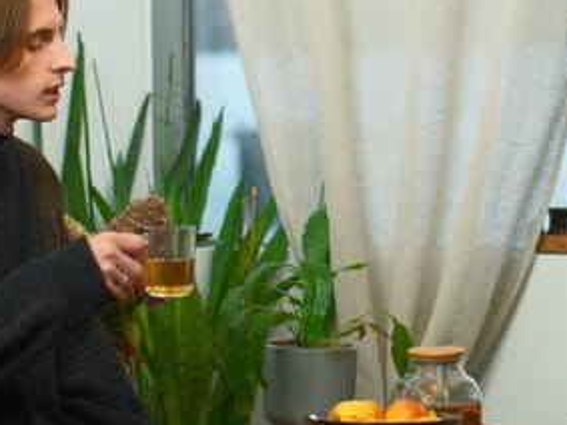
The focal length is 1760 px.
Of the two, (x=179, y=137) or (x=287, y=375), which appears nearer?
(x=287, y=375)

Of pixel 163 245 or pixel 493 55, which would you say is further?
pixel 493 55

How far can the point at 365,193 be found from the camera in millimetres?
3841

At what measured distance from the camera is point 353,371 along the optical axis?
367 cm

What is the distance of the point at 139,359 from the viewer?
3.75 m

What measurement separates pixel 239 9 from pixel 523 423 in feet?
3.65

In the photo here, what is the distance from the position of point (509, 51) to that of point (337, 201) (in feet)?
1.70

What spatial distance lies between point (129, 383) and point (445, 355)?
0.50 m

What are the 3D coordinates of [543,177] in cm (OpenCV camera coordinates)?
(54, -7, 364)

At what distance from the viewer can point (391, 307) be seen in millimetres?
3768

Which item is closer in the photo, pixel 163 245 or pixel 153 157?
pixel 163 245

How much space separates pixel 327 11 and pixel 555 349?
0.88 metres

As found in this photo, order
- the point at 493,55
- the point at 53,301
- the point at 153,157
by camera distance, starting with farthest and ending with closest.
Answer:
1. the point at 153,157
2. the point at 493,55
3. the point at 53,301

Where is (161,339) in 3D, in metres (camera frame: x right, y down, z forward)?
(-0.26, 0.28, 3.84)

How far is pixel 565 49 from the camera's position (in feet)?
11.7

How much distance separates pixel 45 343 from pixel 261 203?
6.35 feet

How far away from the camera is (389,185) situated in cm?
383

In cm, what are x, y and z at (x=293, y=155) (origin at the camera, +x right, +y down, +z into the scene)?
(2, -13, 393)

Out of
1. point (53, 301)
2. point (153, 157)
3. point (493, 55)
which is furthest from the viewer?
point (153, 157)

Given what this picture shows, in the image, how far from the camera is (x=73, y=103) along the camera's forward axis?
3925mm

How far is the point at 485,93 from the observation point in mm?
3622

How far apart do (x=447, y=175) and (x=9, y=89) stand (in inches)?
55.9

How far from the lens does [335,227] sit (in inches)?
151
